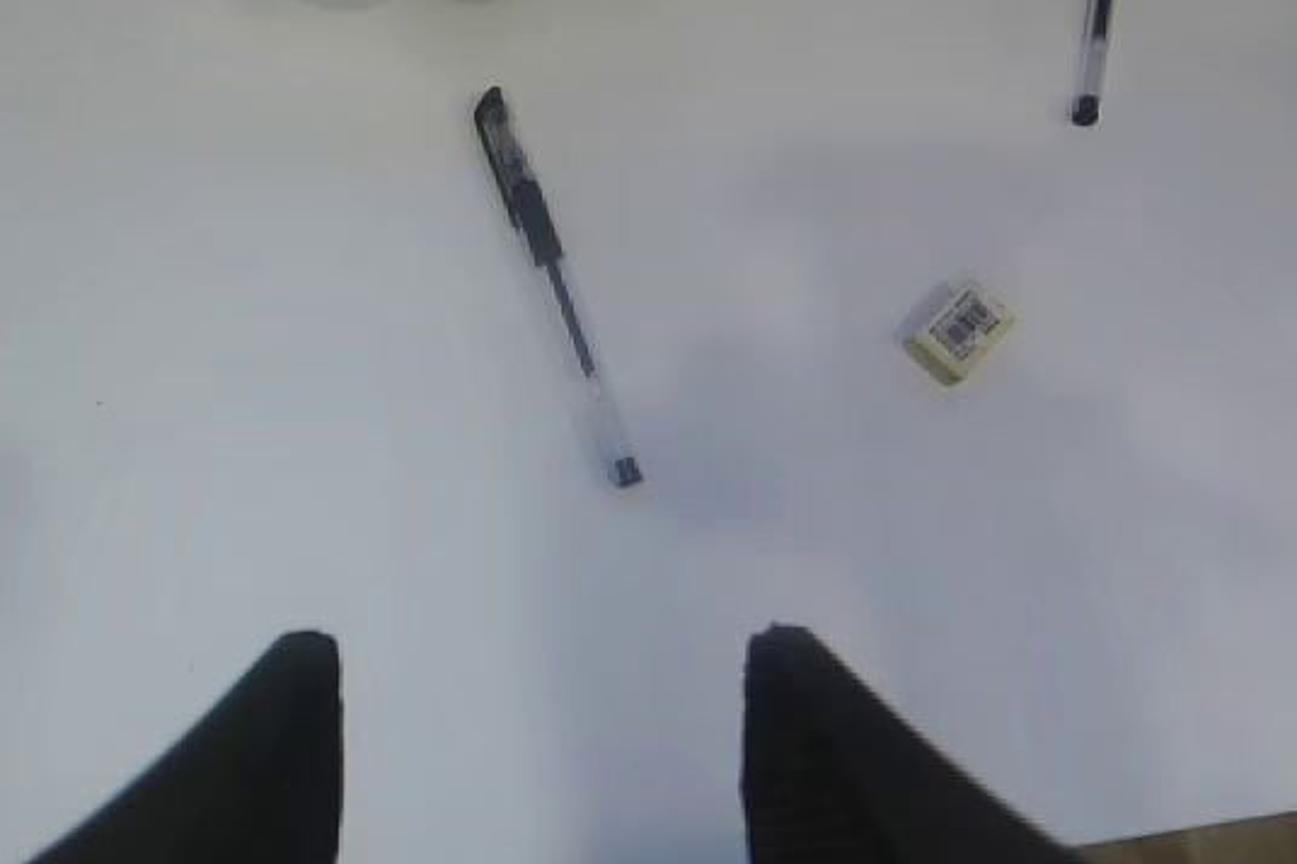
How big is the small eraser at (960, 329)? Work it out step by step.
True span ≈ 3.4 cm
Edge pixels: (928, 367), (990, 296)
Span in pixels = √((990 - 928)² + (367 - 296)²) = 94 px
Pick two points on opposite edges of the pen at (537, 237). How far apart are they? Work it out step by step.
True span ≈ 15.0 cm
Edge pixels: (484, 96), (632, 485)
Span in pixels = √((632 - 484)² + (485 - 96)²) = 416 px
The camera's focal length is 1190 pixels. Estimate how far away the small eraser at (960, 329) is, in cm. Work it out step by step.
Distance from the camera = focal length × true span / span in pixels = 1190 × 3.4 / 94 = 43.0 cm
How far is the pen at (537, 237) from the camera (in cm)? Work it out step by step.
Distance from the camera = focal length × true span / span in pixels = 1190 × 15.0 / 416 = 42.9 cm
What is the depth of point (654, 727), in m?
0.384
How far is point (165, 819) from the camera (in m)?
0.083
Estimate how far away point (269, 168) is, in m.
0.419
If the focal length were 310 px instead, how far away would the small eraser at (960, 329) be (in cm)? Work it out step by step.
Distance from the camera = focal length × true span / span in pixels = 310 × 3.4 / 94 = 11.2 cm
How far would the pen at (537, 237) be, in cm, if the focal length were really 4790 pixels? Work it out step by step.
Distance from the camera = focal length × true span / span in pixels = 4790 × 15.0 / 416 = 172.7 cm
